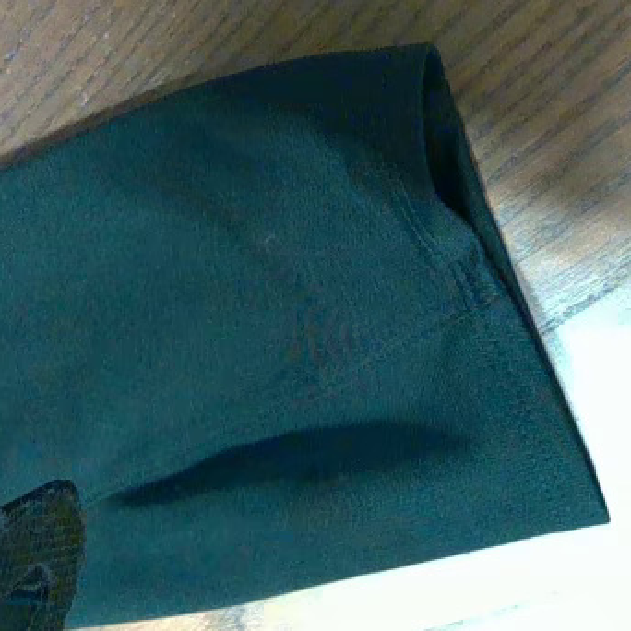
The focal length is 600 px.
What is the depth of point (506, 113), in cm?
12.8
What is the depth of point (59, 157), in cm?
15.1
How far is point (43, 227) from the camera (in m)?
0.158
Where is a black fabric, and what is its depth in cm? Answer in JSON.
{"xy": [194, 323], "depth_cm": 15.9}
